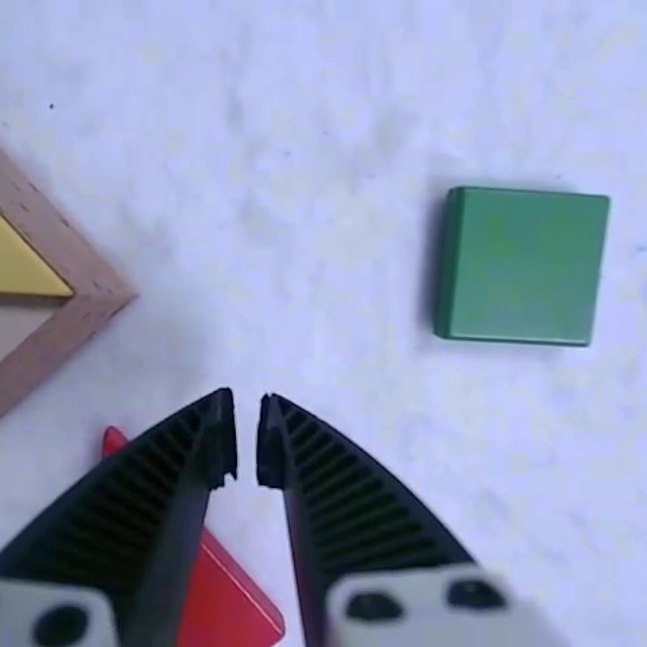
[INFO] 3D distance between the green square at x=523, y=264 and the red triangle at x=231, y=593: 10 cm
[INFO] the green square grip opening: 4 cm
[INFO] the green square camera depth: 14 cm
